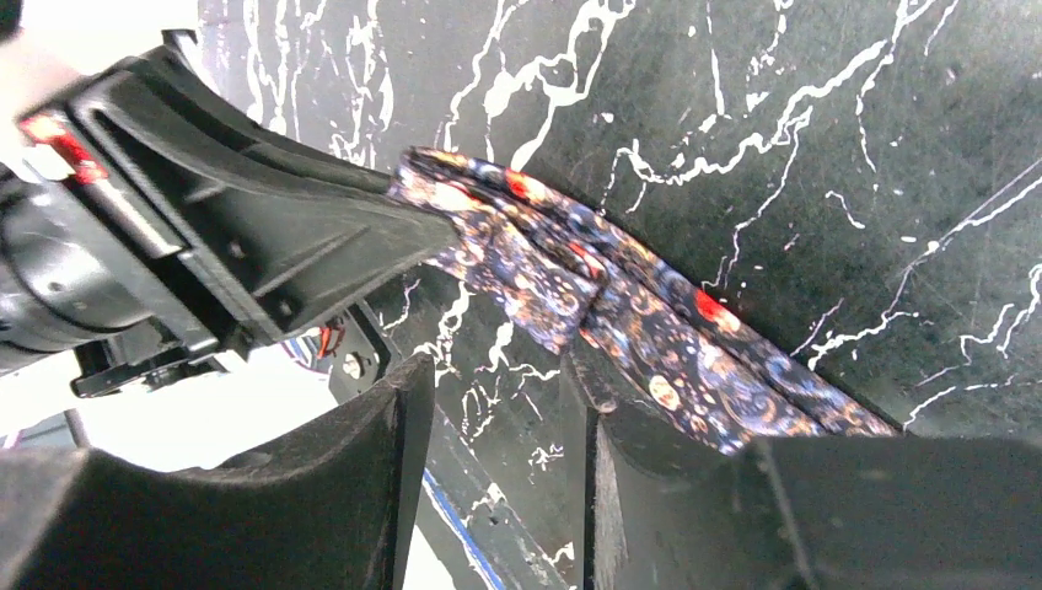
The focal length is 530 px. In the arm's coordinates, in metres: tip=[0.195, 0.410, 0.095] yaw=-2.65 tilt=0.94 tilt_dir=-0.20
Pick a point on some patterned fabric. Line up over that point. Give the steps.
Patterned fabric: pixel (565, 271)
Going straight down, the gripper lands at: (635, 306)
Gap right in the image ≈ -0.023 m
Gap up in the image ≈ 0.012 m
Image right, in the arm's axes = (cos(yaw), sin(yaw)) = (cos(-2.65), sin(-2.65)) = (-0.882, -0.472)
Image up, in the arm's axes = (-sin(yaw), cos(yaw)) = (0.472, -0.882)
Move = gap right · image right + gap up · image up = -0.023 · (-0.882, -0.472) + 0.012 · (0.472, -0.882) = (0.026, 0.000) m
Goal = tip + move = (0.195, 0.410) + (0.026, 0.000) = (0.221, 0.410) m
Length of the move = √(0.026² + 0.000²) = 0.026 m
Lined up before the move (within 0.02 m)? 0.026 ≥ 0.02, so no
